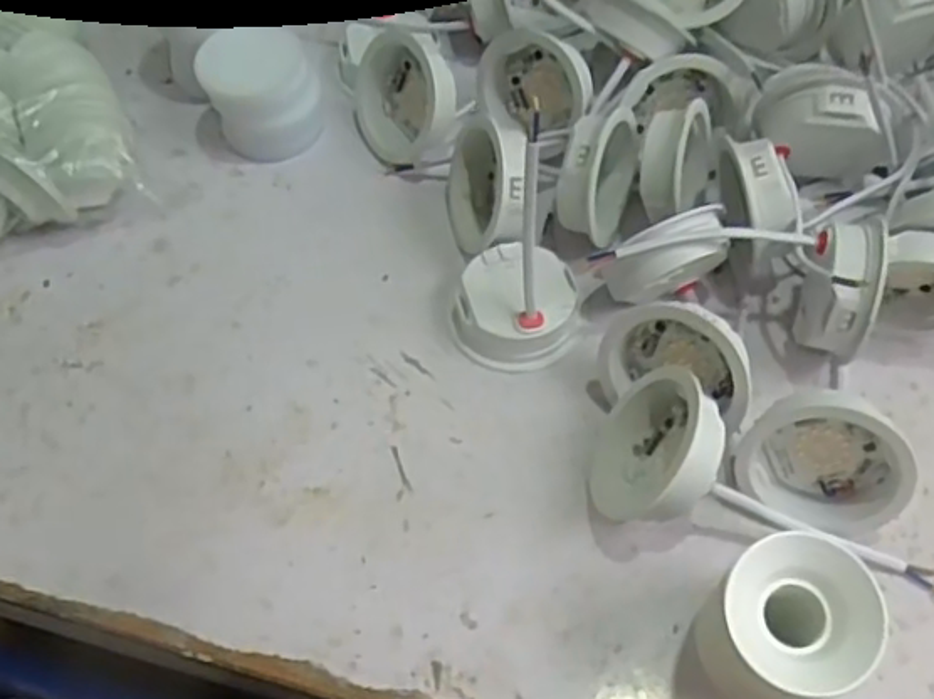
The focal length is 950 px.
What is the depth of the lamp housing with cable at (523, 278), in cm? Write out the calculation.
Endpoints: (537, 99), (462, 351)
True size ≈ 12.5 cm
Size in the image = √((537 - 462)² + (351 - 99)²) = 263 px
Distance from the camera = focal length × true size / size in the image = 950 × 12.5 / 263 = 45.2 cm
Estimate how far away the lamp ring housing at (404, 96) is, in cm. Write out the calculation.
Endpoints: (401, 28), (401, 166)
True size ≈ 8.0 cm
Size in the image = 166 - 28 = 138 px
Distance from the camera = focal length × true size / size in the image = 950 × 8.0 / 138 = 55.1 cm
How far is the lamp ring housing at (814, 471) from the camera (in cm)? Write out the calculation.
Endpoints: (734, 462), (916, 463)
True size ≈ 8.1 cm
Size in the image = √((916 - 734)² + (463 - 462)²) = 182 px
Distance from the camera = focal length × true size / size in the image = 950 × 8.1 / 182 = 42.3 cm
